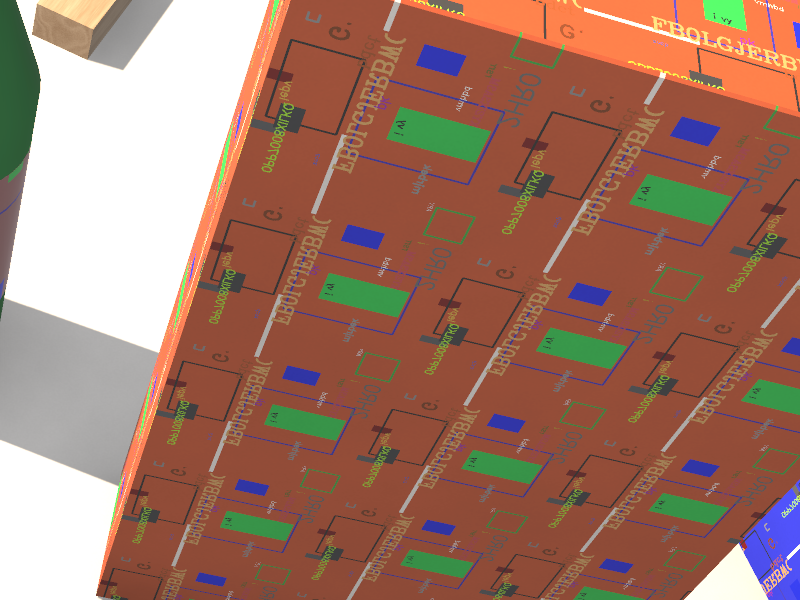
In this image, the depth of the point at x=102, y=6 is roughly 679 mm.
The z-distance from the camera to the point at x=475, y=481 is 455 mm.
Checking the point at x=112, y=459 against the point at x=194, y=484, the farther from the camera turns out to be the point at x=112, y=459.
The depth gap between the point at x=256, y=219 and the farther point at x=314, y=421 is 64 mm.
